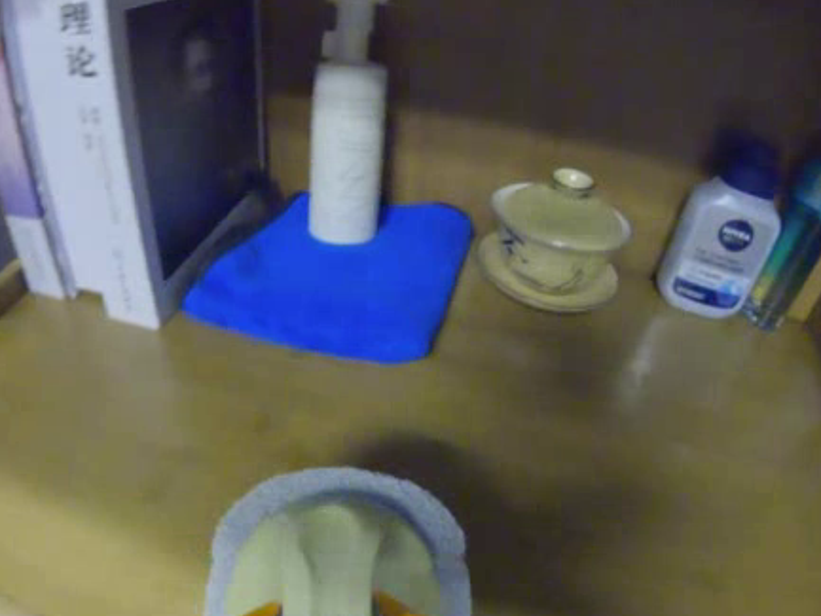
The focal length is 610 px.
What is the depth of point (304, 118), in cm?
38.3
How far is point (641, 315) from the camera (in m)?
0.36
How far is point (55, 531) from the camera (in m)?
0.23
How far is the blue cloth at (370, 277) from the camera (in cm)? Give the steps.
True span: about 13.3 cm
Edge pixels: (219, 255), (452, 289)
Span in pixels = sqrt((452 - 219)^2 + (289 - 255)^2) = 235 px
Distance = focal length * true span / span in pixels = 610 * 13.3 / 235 = 34.5 cm
